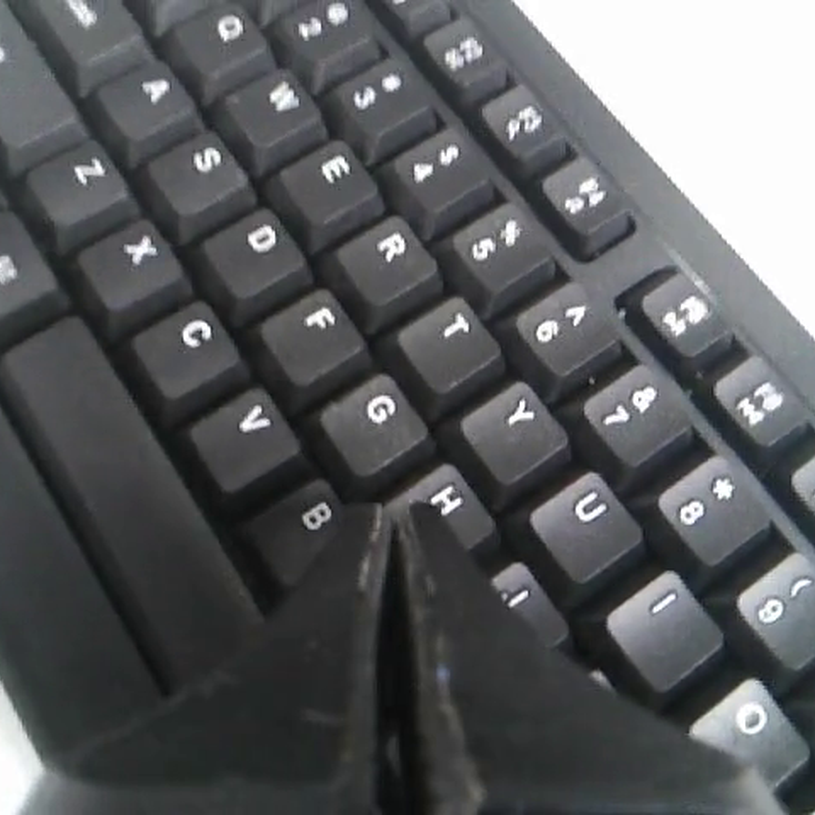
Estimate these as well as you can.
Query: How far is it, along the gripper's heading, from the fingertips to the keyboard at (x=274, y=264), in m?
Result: 0.044
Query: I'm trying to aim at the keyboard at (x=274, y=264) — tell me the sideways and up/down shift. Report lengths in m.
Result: left: 0.020, then up: 0.040
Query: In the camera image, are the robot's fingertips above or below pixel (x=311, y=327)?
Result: below
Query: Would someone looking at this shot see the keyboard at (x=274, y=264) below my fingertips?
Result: no
